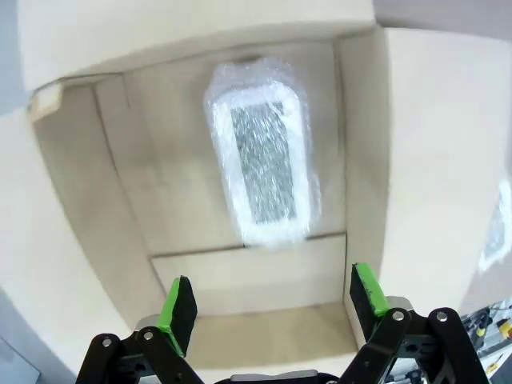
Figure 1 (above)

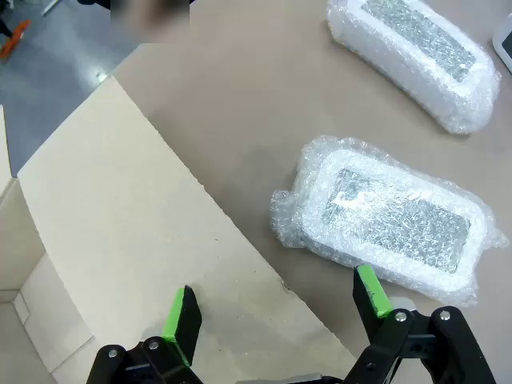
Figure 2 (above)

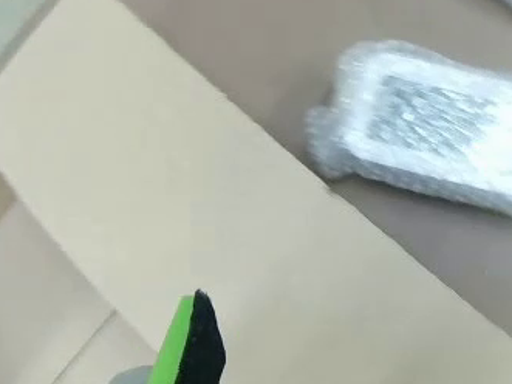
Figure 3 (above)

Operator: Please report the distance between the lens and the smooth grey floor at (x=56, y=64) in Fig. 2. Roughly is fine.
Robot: Approximately 128 cm.
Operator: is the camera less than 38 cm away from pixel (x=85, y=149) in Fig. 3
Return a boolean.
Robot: True
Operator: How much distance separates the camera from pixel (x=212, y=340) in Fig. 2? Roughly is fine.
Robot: Approximately 12 cm.
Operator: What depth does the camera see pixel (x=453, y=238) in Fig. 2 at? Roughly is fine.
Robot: Approximately 20 cm.
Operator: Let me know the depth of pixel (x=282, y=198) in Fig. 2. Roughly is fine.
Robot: Approximately 23 cm.
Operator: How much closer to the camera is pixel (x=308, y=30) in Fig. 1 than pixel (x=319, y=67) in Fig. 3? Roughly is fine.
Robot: 25 cm.
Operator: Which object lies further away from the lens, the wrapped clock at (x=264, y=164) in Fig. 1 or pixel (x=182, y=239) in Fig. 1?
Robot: Pixel (x=182, y=239) in Fig. 1.
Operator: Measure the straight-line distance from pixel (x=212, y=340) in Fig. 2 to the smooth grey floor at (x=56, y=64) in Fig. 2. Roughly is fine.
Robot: Approximately 180 cm.
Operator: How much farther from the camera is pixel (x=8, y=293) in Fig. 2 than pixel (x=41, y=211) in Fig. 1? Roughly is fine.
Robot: 8 cm.
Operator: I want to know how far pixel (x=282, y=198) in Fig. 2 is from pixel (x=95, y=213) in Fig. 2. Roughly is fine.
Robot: Approximately 14 cm.
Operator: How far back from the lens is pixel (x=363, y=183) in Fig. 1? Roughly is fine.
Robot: Approximately 26 cm.
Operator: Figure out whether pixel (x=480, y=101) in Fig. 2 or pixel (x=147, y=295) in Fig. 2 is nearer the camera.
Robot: Pixel (x=147, y=295) in Fig. 2.
